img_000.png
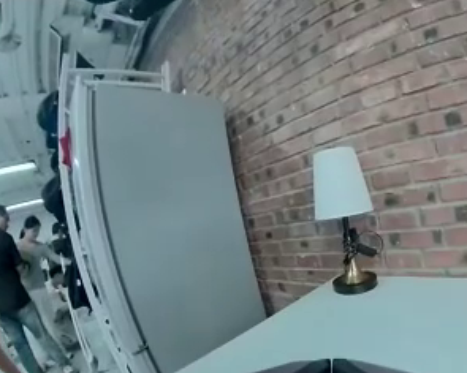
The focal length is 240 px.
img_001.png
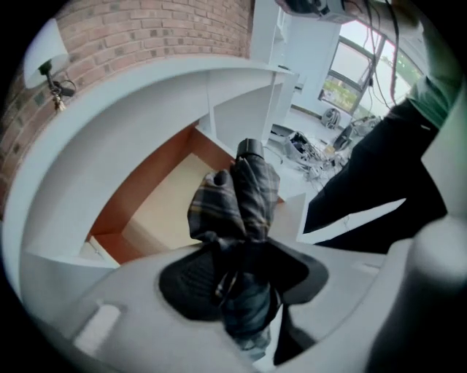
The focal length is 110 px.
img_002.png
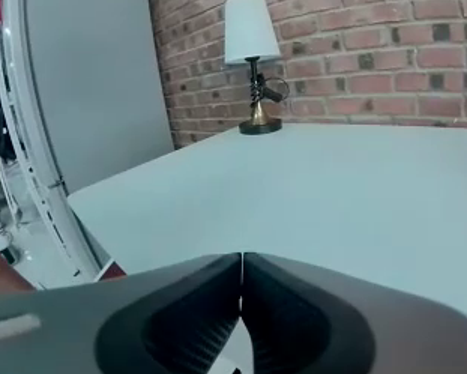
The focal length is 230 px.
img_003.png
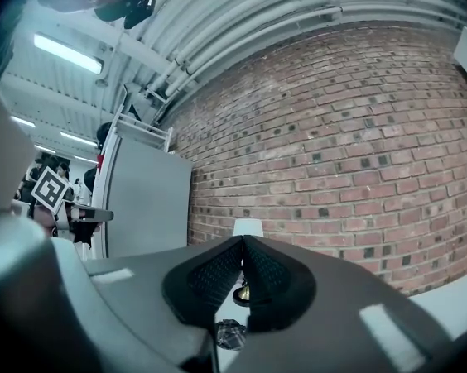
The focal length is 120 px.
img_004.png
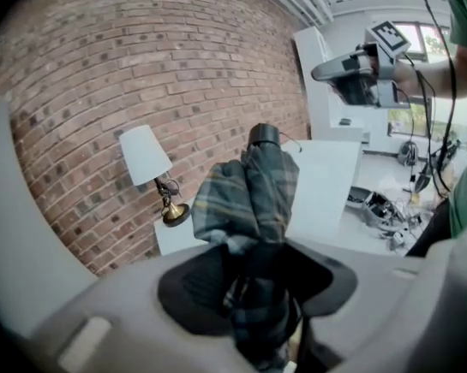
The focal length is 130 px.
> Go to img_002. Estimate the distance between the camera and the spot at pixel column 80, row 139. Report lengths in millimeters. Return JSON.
{"estimate_mm": 694}
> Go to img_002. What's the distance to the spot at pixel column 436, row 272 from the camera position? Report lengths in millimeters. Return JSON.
{"estimate_mm": 145}
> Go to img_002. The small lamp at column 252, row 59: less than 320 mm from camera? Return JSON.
{"estimate": false}
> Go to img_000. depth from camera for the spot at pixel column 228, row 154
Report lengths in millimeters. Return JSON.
{"estimate_mm": 1036}
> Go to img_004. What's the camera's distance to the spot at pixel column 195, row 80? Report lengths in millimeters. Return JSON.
{"estimate_mm": 521}
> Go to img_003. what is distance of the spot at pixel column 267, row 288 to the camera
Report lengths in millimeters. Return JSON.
{"estimate_mm": 74}
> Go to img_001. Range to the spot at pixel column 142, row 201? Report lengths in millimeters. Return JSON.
{"estimate_mm": 205}
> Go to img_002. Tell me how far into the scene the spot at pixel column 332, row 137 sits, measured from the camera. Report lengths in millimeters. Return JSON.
{"estimate_mm": 496}
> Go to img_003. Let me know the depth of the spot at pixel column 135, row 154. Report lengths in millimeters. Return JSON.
{"estimate_mm": 585}
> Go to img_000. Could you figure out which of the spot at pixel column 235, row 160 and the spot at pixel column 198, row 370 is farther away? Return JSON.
{"estimate": "spot at pixel column 235, row 160"}
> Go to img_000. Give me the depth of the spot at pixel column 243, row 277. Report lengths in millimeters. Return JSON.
{"estimate_mm": 945}
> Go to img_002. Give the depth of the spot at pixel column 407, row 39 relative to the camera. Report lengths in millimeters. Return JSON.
{"estimate_mm": 382}
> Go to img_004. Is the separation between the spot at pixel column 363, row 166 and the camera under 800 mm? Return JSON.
{"estimate": false}
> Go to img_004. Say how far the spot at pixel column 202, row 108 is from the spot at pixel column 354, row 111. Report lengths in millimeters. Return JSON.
{"estimate_mm": 2013}
